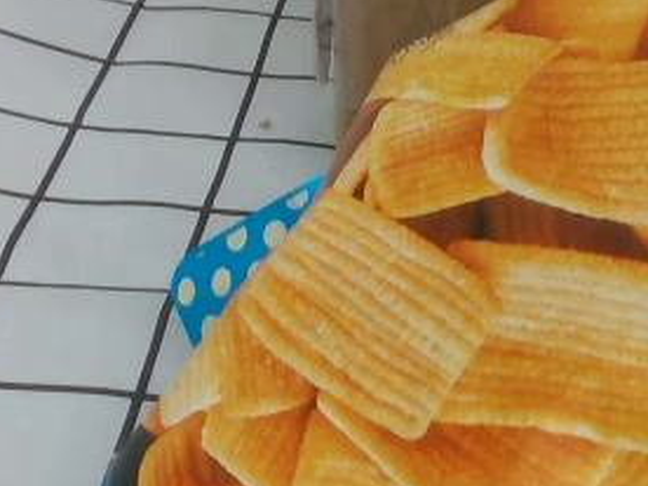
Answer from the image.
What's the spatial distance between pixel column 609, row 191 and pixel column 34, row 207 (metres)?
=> Around 0.228 m, point to point.
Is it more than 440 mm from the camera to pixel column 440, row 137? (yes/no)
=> no
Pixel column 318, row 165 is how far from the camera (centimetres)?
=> Roughly 41.8 cm.
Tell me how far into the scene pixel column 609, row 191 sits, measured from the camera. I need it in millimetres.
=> Somewhere near 206 mm.
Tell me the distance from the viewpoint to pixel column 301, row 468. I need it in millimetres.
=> Close to 212 mm.
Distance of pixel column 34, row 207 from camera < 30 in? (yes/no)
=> yes
